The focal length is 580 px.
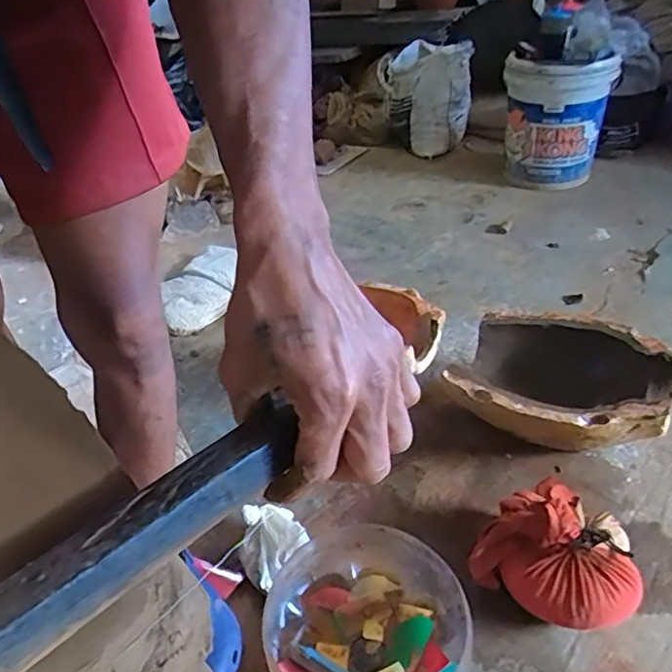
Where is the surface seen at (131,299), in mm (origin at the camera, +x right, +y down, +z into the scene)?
(-188, -34, 524)

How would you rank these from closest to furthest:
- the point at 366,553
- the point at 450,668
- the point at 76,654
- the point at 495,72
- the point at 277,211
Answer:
the point at 76,654 → the point at 277,211 → the point at 450,668 → the point at 366,553 → the point at 495,72

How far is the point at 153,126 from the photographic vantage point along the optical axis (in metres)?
0.476

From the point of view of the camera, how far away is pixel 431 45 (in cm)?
212.1

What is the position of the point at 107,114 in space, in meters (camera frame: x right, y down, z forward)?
(-0.180, -0.175, 0.448)

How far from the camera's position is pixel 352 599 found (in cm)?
79.5

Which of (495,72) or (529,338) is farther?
(495,72)

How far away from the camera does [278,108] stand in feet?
1.042

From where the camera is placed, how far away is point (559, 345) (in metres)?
1.095

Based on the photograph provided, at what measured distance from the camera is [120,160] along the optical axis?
1.533 feet

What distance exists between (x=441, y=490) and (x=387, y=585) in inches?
8.12

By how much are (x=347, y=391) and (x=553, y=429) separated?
71.0 cm

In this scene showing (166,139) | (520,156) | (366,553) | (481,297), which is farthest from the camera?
(520,156)

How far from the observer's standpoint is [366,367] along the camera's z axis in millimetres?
289

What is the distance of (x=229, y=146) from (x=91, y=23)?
20.0cm

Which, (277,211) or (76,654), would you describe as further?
(277,211)

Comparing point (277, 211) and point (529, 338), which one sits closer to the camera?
point (277, 211)

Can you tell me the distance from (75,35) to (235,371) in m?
0.295

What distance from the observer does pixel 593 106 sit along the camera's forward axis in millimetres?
1705

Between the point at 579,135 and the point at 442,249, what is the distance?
1.720ft

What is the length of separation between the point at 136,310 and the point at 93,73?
20.3 cm

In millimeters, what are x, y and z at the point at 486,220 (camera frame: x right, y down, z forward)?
(417, -322, 1632)

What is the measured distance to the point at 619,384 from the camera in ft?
3.366
